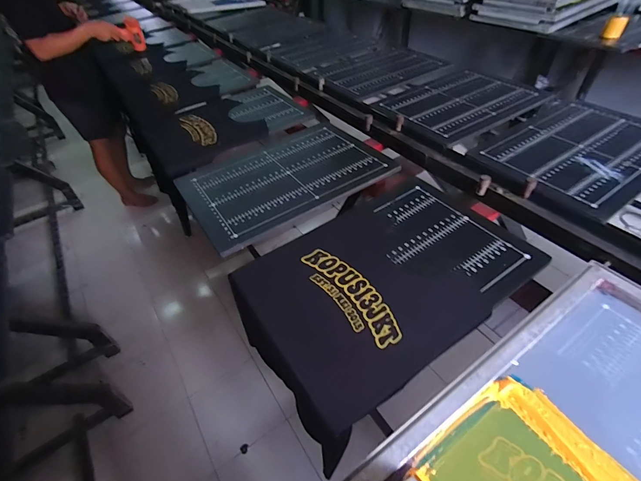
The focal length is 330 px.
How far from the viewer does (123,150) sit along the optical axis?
1.98 m

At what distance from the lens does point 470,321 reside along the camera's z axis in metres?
0.66

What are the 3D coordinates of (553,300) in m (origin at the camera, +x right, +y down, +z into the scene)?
(0.440, 0.113, 0.660)

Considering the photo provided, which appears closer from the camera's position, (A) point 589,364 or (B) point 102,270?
(A) point 589,364

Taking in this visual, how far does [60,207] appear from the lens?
2047 millimetres

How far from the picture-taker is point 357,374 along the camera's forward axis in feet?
2.02

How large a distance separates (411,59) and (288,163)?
0.95m

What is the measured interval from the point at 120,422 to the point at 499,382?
53.61 inches

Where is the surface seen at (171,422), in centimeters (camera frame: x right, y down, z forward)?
(-57.7, 70.2, 128.7)

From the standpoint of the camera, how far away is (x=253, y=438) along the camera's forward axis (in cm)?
124.1

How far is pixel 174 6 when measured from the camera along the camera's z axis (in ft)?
6.69

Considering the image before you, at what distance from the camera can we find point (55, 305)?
159.8cm

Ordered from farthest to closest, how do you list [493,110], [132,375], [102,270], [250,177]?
[102,270], [132,375], [493,110], [250,177]

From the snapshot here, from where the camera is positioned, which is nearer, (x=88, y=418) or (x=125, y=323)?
(x=88, y=418)

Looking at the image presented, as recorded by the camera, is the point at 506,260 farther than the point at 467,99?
No

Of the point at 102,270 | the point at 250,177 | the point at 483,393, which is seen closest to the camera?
the point at 483,393

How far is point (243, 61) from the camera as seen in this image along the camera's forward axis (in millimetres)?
1690

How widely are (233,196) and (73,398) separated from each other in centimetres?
102.6

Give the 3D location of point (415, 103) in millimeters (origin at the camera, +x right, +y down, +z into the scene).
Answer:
(353, -516, 1254)

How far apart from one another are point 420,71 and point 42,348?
83.55 inches

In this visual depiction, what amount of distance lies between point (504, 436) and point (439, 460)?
110 millimetres

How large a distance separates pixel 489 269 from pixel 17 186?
250.3 centimetres

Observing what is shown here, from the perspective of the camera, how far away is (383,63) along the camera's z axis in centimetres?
156.4
